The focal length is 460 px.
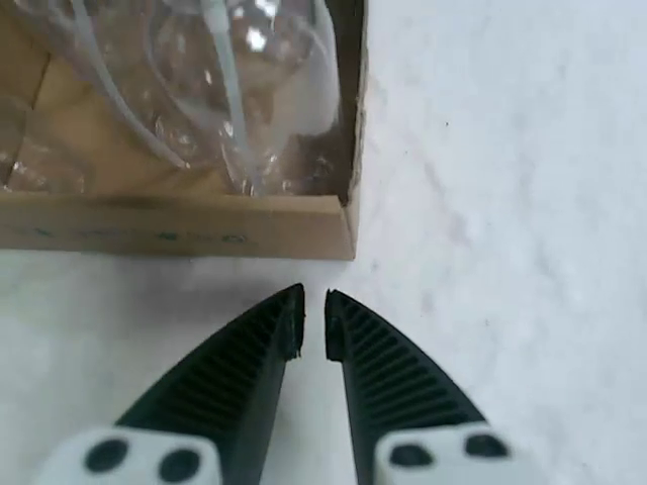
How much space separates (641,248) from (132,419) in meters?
0.186

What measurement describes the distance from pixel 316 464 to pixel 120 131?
16.9cm

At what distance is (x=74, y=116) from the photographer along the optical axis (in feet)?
0.725

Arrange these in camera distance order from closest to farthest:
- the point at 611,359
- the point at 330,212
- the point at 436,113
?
1. the point at 330,212
2. the point at 611,359
3. the point at 436,113

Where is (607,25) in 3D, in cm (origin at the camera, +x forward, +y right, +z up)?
(22.0, 13.9, 10.1)

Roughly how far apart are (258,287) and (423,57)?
0.138 meters

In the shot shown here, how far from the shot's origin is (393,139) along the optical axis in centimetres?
21.0

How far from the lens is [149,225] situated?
15.2 centimetres

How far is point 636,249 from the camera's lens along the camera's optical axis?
17.7cm

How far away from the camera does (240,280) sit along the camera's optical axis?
18.8 cm

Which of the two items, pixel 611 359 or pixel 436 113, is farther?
pixel 436 113

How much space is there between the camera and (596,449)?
0.153 meters

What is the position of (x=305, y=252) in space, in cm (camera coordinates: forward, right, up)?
(17.3, -0.5, -0.6)

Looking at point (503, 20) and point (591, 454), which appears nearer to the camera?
point (591, 454)

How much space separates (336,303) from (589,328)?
0.104 metres

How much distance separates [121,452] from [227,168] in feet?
0.477

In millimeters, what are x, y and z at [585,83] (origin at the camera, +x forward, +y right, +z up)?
(210, 122, 70)

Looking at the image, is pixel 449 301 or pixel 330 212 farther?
pixel 449 301

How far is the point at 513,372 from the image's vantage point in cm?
16.7

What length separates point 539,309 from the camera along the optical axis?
6.91 inches

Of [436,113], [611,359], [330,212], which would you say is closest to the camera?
[330,212]

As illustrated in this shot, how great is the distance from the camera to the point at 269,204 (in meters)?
0.129

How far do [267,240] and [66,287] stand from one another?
97mm
